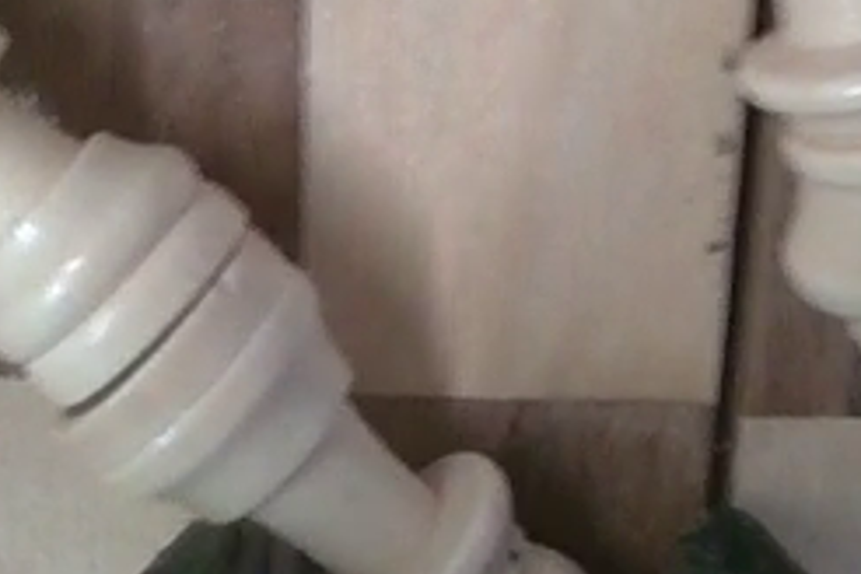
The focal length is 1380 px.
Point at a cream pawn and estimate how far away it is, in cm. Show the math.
Position in the image: (127, 285)
Endpoints: (106, 479), (305, 283)
Apparent size = √((305 - 106)² + (479 - 283)²) = 279 px
Physical size ≈ 1.6 cm
Distance from the camera = focal length · physical size / apparent size = 1380 · 1.6 / 279 = 7.9 cm
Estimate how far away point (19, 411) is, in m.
0.094
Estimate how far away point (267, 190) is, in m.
0.089
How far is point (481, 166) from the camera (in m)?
0.089
